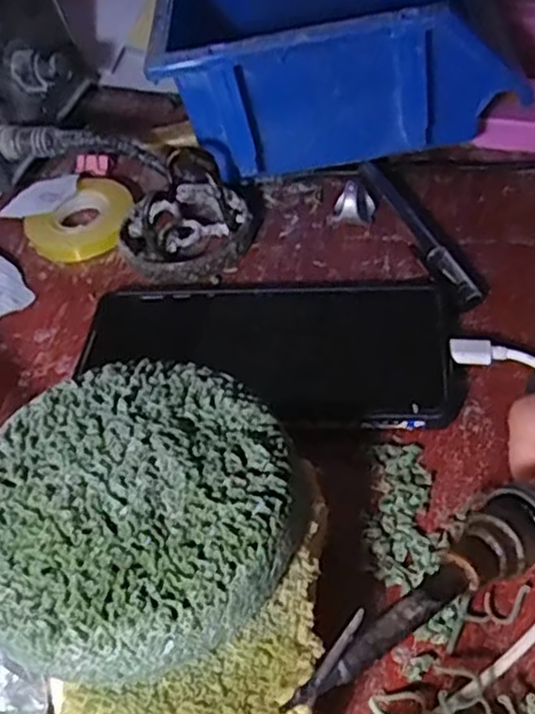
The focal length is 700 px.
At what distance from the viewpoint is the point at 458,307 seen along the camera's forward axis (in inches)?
12.64

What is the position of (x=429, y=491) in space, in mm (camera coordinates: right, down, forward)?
(62, 52, 264)

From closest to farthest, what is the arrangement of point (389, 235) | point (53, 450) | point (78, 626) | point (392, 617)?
point (392, 617), point (78, 626), point (53, 450), point (389, 235)

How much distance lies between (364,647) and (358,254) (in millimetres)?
238

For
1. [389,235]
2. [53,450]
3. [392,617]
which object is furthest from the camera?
[389,235]

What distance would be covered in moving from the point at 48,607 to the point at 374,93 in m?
0.272

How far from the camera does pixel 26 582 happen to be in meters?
0.197

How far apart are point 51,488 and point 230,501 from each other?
0.056 m

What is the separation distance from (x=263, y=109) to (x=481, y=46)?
108 mm

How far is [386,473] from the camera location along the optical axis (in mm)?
272

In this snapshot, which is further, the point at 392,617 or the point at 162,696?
the point at 162,696

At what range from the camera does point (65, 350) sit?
34.1 cm

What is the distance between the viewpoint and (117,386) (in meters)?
0.242

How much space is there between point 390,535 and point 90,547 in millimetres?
110

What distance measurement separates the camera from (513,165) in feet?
1.258

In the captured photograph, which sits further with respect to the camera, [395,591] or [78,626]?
[395,591]

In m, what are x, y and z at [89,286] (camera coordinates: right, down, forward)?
(-0.090, -0.036, 0.366)

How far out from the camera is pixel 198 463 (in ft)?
0.697

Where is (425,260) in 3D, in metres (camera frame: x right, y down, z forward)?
(0.077, -0.046, 0.339)

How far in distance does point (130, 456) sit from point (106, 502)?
0.016 metres

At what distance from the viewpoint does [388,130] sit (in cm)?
36.2

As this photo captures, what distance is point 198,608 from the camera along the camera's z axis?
187 millimetres

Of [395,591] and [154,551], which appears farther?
[395,591]
